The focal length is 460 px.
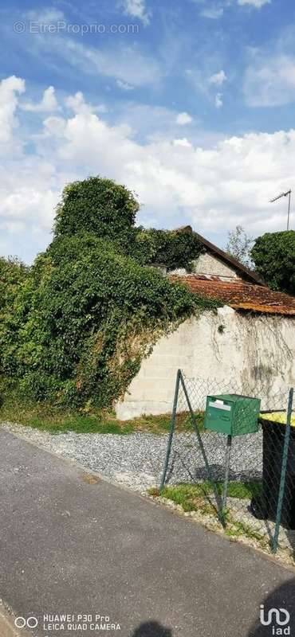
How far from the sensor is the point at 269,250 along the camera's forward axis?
998 inches

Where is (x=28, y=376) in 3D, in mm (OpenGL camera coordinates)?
(-2757, -1337, -10617)

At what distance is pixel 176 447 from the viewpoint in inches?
321

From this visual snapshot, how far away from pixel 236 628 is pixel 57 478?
3.45m

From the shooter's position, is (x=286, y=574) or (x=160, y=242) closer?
(x=286, y=574)

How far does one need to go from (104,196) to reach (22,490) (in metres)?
10.6

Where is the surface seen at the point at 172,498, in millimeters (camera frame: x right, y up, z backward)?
(299, -2142, -5469)

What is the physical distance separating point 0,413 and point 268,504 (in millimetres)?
6713

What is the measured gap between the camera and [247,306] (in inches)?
435

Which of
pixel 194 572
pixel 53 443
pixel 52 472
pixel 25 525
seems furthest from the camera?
pixel 53 443

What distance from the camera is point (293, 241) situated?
80.5 feet

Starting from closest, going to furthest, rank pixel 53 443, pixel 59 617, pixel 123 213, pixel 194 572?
pixel 59 617
pixel 194 572
pixel 53 443
pixel 123 213

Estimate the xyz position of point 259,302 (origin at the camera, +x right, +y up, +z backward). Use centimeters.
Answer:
(289, 42, -1186)

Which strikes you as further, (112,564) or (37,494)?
(37,494)

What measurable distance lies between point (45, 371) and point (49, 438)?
2256mm

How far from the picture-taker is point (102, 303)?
9.72 m

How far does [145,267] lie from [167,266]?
273 inches

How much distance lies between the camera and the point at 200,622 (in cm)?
331

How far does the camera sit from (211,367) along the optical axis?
10594 mm

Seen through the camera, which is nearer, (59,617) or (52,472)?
(59,617)

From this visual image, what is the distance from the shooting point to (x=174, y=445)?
8258 mm

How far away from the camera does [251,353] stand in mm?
11180

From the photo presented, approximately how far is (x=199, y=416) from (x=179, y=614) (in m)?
6.81
